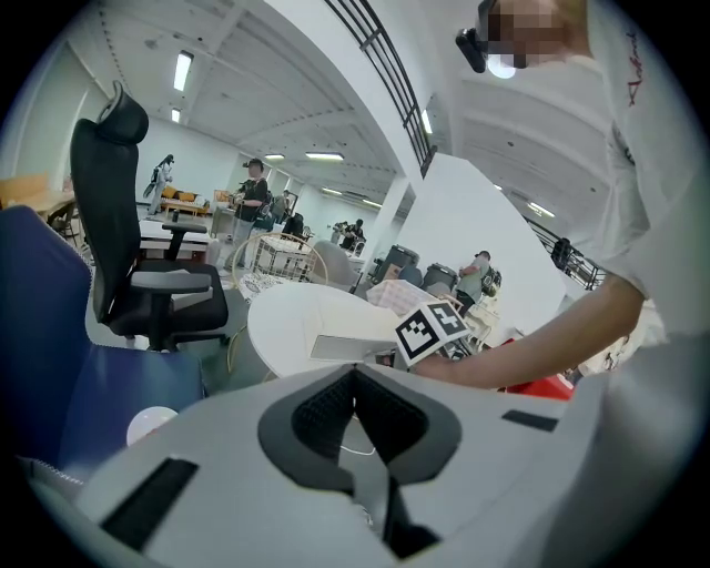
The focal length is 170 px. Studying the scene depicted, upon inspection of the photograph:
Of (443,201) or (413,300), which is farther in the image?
(443,201)

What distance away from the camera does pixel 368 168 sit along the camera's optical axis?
149.05 inches

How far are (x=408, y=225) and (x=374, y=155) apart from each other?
1.758 metres

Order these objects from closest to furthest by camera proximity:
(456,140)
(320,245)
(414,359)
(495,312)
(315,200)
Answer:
(414,359), (320,245), (495,312), (456,140), (315,200)

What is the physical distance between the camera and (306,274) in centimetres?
142.3

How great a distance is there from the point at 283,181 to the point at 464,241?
246.96 inches

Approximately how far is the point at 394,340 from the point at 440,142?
269.29 inches

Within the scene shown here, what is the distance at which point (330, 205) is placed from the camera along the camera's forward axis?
242.76 inches

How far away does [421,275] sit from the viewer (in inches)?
107.52

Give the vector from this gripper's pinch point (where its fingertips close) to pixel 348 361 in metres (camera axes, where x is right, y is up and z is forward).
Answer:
(-0.022, -0.120, 0.242)

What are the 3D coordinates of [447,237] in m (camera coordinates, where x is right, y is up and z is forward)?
(2.037, 1.003, 3.357)

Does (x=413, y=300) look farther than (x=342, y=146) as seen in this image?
No

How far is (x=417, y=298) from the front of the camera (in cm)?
131.4

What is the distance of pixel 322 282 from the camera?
1.282 meters

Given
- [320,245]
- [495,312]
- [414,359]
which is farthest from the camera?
[495,312]

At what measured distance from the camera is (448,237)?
3.345 meters

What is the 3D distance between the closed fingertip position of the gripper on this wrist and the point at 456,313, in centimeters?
20.2

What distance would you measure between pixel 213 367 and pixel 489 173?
9202 millimetres

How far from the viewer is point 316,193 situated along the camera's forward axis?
20.029ft

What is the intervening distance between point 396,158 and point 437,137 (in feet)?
12.744

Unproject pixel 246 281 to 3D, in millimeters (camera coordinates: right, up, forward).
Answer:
(-545, 10, 756)

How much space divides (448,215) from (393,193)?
4.551ft

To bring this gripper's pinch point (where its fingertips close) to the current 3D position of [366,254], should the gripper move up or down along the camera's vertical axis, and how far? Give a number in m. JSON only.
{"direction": "up", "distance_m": 0.639}

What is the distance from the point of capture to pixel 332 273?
1.247m

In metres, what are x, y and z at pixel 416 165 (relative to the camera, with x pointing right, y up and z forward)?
(1.249, 2.401, 2.893)

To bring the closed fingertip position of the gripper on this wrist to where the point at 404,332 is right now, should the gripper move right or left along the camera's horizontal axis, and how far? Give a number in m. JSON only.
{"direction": "right", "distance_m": 0.063}
